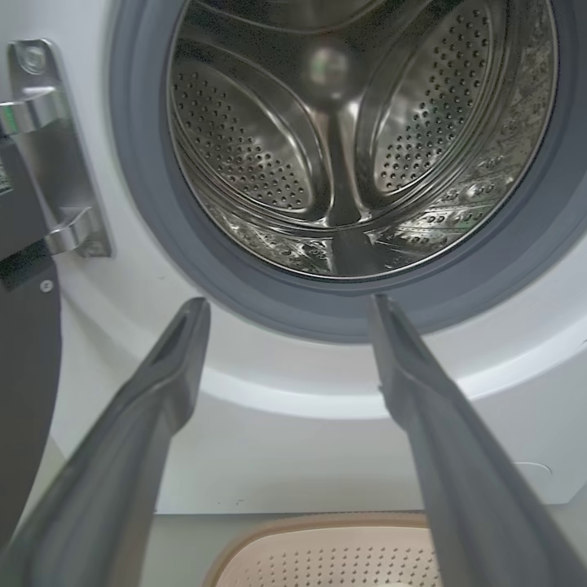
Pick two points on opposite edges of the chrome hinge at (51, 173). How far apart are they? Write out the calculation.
True size ≈ 12.4 cm
Edges: (14, 41), (74, 250)
Apparent size = √((74 - 14)² + (250 - 41)²) = 217 px
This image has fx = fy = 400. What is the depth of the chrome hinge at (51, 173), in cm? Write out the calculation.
Depth = focal length × true size / apparent size = 400 × 12.4 / 217 = 22.9 cm
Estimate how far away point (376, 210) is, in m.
0.703
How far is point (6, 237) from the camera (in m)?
0.216
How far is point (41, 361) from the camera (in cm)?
25.2
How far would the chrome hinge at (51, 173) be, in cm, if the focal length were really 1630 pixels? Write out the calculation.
Depth = focal length × true size / apparent size = 1630 × 12.4 / 217 = 93.1 cm
